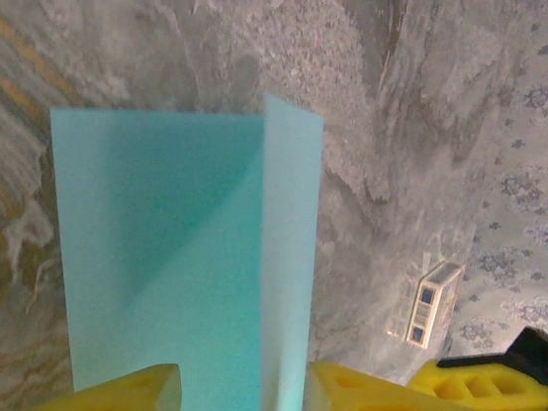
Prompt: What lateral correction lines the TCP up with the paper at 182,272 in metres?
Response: 0.013 m left

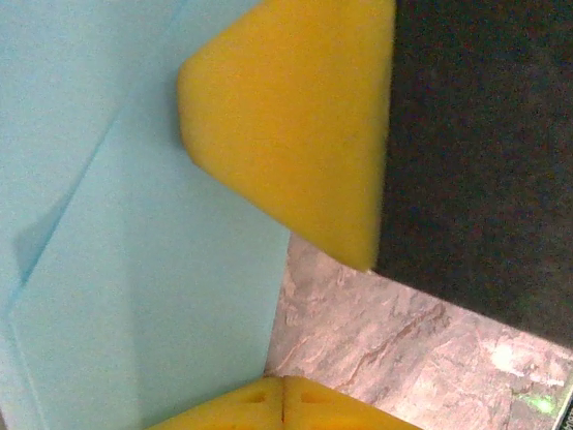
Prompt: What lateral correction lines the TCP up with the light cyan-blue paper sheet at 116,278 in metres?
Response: 0.027 m left

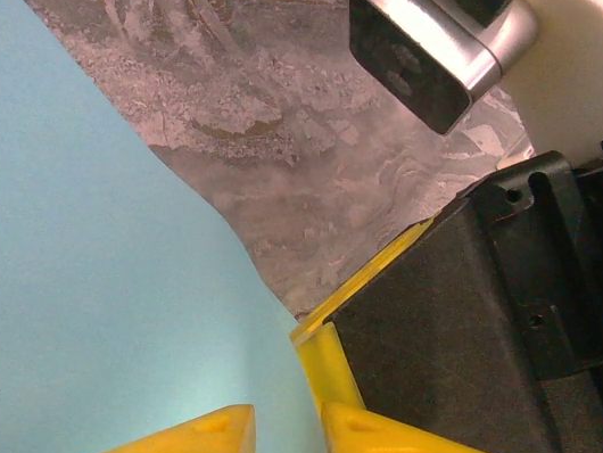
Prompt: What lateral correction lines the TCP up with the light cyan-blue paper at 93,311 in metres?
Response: 0.054 m left

